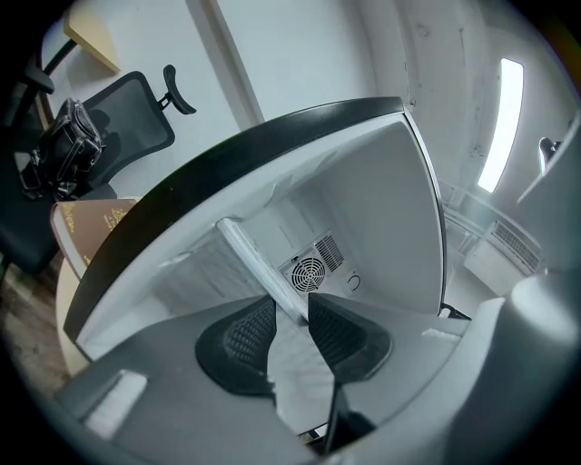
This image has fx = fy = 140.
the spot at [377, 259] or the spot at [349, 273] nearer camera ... the spot at [377, 259]
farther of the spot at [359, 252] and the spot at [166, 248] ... the spot at [359, 252]
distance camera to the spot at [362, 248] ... 11 inches
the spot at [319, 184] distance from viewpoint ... 11 inches
